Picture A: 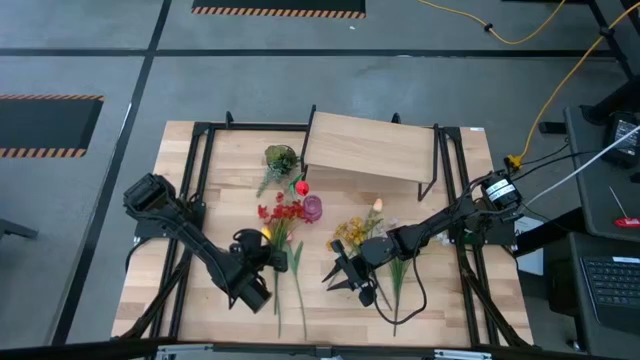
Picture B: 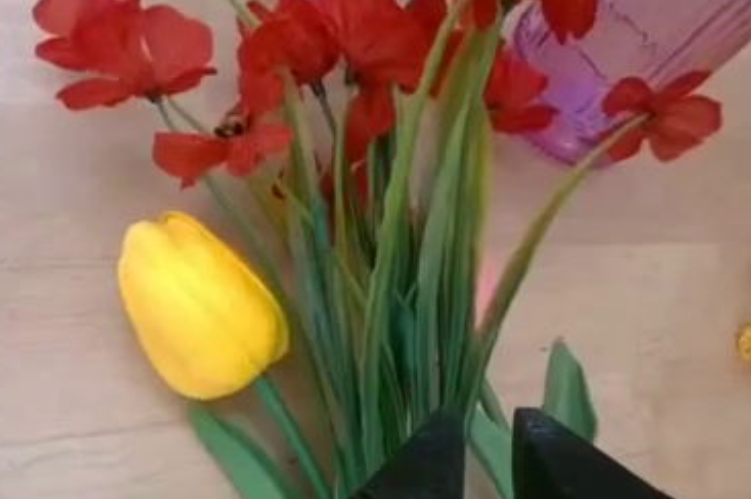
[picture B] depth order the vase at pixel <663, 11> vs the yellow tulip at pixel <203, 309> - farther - the vase
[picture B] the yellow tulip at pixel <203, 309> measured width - 3 cm
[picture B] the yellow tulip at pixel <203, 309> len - 4 cm
